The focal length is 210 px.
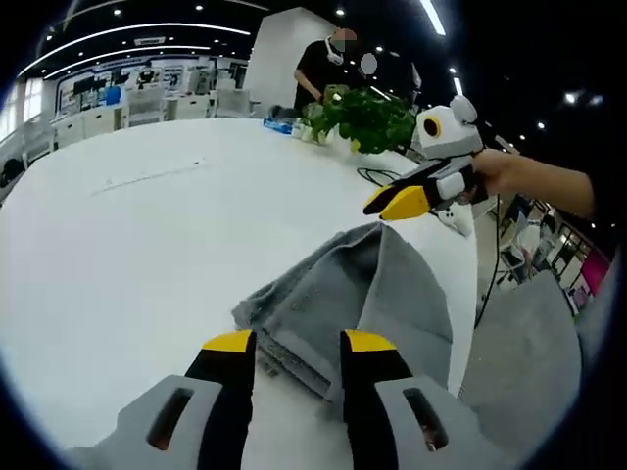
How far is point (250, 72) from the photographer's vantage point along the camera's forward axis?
266.7cm

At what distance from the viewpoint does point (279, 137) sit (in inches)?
28.84

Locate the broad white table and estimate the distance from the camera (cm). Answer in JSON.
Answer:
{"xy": [148, 246], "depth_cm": 19.2}

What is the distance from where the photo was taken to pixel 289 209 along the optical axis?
1.110ft

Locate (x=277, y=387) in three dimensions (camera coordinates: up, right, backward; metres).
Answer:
(-0.117, -0.024, -0.131)

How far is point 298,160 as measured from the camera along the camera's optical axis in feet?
1.823

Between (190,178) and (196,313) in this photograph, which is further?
(190,178)

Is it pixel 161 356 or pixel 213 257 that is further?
pixel 213 257

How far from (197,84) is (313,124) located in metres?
3.120

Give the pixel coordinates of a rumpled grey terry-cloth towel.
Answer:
(368, 298)

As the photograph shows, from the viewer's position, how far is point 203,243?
225 mm

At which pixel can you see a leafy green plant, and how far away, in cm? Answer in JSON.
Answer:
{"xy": [368, 116], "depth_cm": 56.8}

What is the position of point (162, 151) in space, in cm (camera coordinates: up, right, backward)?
(22.3, -37.3, -40.1)

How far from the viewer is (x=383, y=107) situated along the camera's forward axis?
548 mm

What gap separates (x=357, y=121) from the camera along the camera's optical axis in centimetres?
58.9

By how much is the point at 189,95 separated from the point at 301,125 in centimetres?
223.3

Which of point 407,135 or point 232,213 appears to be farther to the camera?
point 407,135

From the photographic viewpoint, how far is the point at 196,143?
1.598 ft

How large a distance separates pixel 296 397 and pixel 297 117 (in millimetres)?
893

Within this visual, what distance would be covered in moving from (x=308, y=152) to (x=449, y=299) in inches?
23.44
